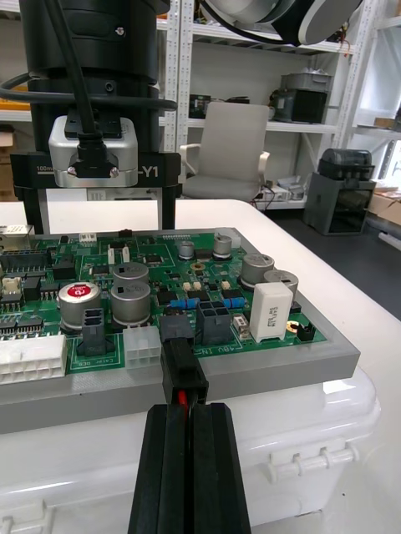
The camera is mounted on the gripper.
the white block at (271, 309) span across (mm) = 16
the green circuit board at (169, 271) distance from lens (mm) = 204
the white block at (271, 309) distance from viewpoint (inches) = 5.4
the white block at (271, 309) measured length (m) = 0.024
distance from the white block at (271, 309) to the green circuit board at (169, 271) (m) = 0.083
